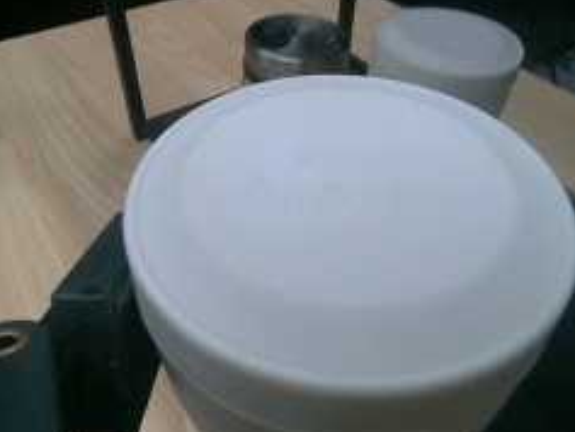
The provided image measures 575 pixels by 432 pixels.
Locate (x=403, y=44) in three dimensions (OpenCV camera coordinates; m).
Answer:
(0.037, -0.055, 0.169)

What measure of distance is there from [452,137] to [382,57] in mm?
103

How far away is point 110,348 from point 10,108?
37.3 cm

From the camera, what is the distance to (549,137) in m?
0.36

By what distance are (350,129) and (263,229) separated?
24 millimetres

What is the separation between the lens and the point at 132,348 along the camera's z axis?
7.3cm

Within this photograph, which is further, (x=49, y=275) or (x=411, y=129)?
(x=49, y=275)

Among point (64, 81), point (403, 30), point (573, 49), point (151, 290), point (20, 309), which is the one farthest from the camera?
point (573, 49)

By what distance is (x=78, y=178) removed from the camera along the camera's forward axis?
1.068 feet

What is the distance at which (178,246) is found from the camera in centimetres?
6.5

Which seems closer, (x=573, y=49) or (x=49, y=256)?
(x=49, y=256)

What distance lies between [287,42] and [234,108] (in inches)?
6.20

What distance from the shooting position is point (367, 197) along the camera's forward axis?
7.0 cm

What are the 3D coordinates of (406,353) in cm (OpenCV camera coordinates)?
(1.2, 1.4, 5.6)

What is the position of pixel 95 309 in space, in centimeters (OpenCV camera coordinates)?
(-2.5, 1.2, 6.8)

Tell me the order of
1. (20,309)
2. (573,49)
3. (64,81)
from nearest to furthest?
1. (20,309)
2. (64,81)
3. (573,49)

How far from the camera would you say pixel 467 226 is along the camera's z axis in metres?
0.07

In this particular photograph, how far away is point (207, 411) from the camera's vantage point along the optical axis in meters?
0.07

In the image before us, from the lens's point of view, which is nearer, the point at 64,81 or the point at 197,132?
the point at 197,132

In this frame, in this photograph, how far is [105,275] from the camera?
2.86 inches

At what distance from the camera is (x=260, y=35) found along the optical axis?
232 millimetres

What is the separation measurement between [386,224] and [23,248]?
268mm

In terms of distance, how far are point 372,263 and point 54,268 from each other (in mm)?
252
